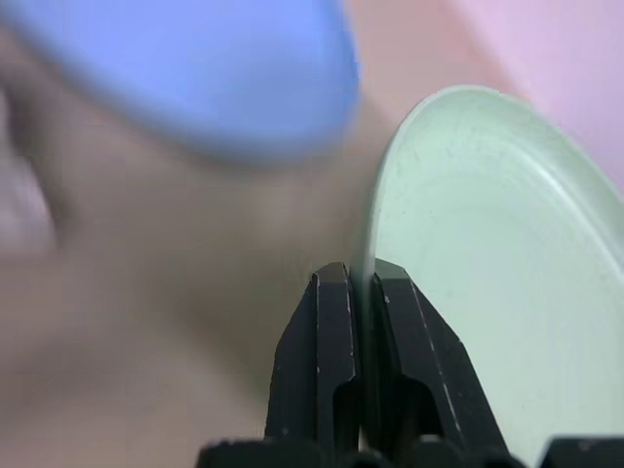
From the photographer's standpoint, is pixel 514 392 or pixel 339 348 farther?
pixel 514 392

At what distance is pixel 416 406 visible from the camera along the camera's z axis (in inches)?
2.45

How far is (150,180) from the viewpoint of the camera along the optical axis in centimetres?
14.3

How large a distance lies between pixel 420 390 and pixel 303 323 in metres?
0.023

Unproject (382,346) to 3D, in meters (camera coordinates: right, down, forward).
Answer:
(0.014, 0.021, 0.071)

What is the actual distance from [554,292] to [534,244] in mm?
24

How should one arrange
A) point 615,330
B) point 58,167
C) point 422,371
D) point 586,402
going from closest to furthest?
point 422,371 → point 58,167 → point 586,402 → point 615,330

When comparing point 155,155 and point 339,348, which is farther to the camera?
point 155,155

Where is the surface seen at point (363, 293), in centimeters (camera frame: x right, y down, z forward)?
(1.2, 1.3, 8.1)

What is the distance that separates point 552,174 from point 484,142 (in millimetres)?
55

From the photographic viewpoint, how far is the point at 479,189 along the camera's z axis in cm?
16.8

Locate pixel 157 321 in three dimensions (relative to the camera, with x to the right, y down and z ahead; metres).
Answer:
(-0.050, 0.029, 0.128)

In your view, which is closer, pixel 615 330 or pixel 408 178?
pixel 408 178

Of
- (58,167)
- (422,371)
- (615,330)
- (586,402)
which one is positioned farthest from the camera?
(615,330)

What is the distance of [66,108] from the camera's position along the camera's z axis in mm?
133

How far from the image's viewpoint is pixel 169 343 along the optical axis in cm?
12.8

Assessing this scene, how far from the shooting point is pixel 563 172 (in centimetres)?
20.1

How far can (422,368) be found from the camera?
0.208ft

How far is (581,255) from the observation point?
20.1 centimetres

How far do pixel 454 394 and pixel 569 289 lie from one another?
0.165 m

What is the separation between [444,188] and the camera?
6.02 inches

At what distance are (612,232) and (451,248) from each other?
0.434 feet

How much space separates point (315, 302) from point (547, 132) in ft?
0.593
